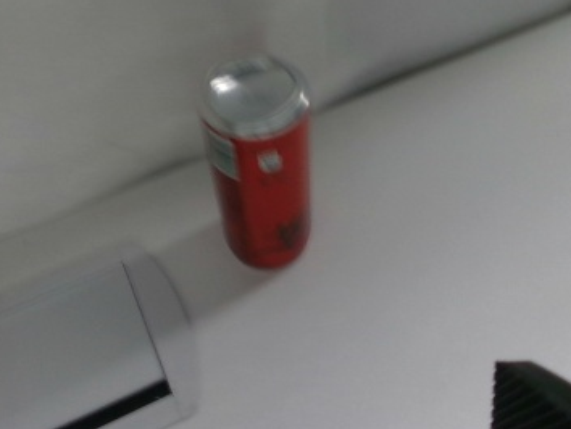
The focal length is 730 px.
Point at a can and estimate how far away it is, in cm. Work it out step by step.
Pixel: (255, 104)
Edge pixels: (211, 162), (309, 160)
Span in pixels = √((309 - 211)² + (162 - 160)²) = 98 px
Real span ≈ 5.4 cm
Depth = focal length × real span / span in pixels = 730 × 5.4 / 98 = 40.2 cm
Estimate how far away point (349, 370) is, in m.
0.431
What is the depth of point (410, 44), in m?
0.520
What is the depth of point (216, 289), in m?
0.471
